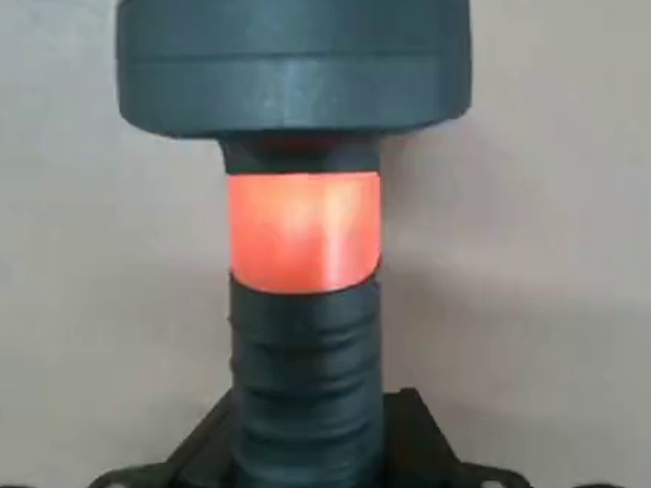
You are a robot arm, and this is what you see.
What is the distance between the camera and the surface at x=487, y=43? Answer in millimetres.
211
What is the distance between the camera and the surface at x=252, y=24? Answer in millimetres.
76
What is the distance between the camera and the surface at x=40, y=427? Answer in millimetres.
228
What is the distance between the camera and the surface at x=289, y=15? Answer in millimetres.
76
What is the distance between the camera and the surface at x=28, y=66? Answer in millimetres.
218
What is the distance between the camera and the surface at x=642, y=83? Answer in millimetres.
210
